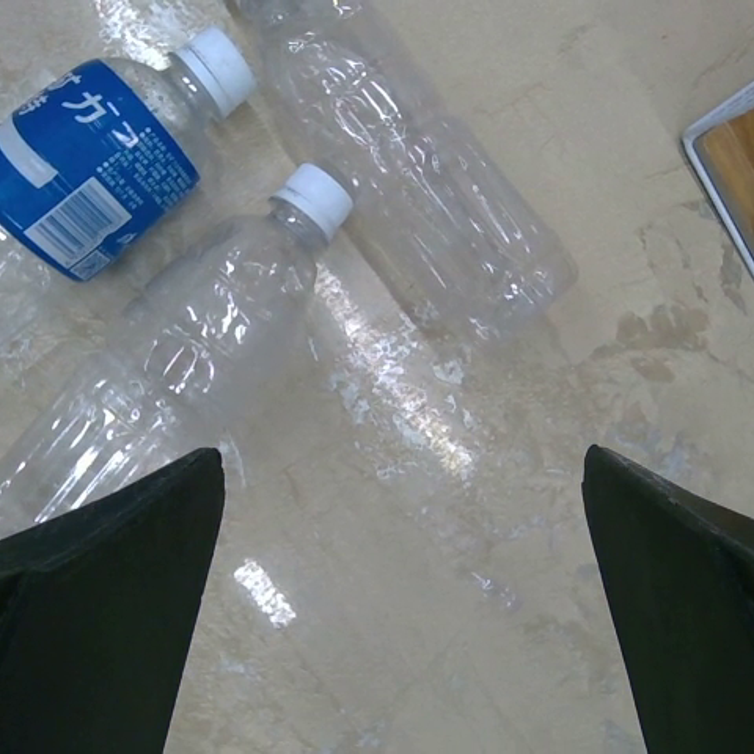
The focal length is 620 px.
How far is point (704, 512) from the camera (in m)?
0.099
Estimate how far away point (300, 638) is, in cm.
32.1
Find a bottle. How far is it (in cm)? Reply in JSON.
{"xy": [184, 362], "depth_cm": 25.1}
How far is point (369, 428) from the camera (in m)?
0.321
